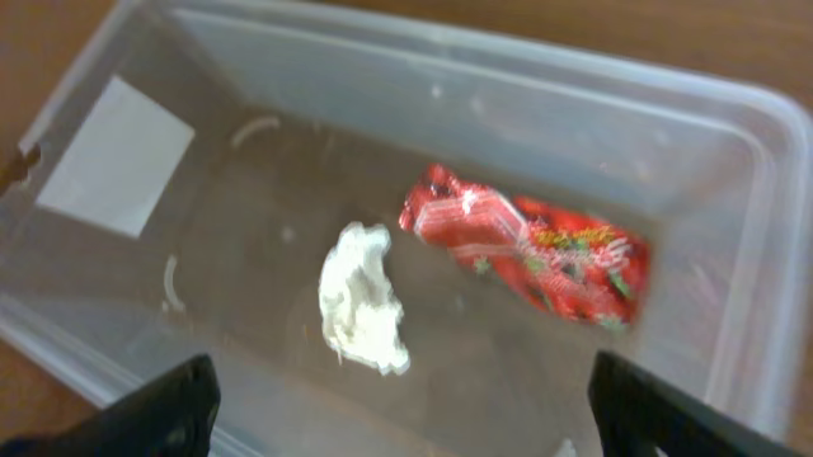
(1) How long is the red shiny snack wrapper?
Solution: 13.6 cm
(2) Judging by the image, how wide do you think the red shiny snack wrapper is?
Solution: 5.1 cm
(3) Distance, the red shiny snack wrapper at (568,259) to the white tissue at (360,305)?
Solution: 11.2 cm
